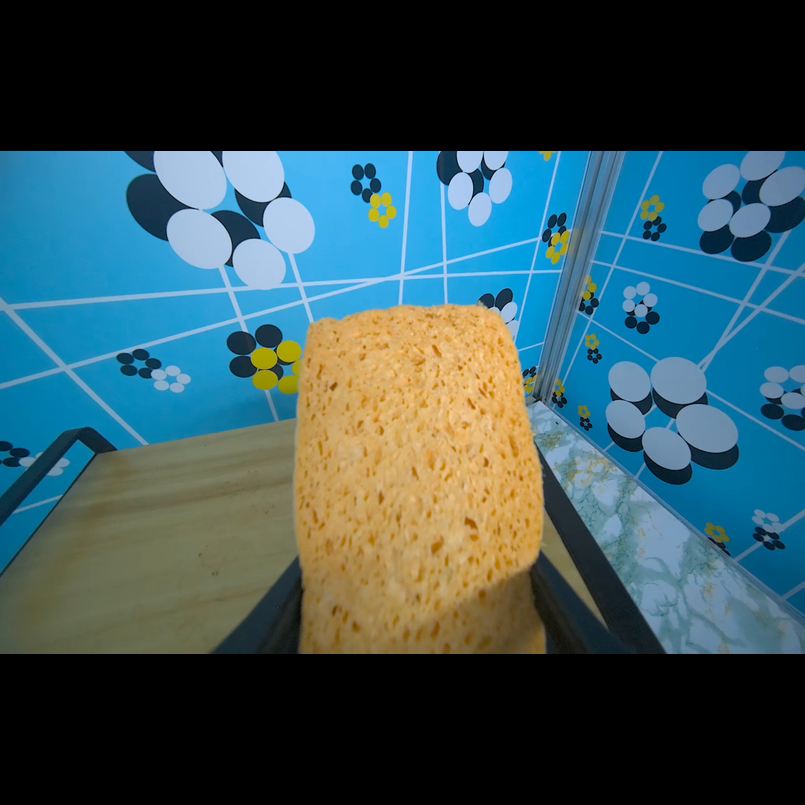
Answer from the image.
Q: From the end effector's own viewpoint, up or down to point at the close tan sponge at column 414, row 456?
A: up
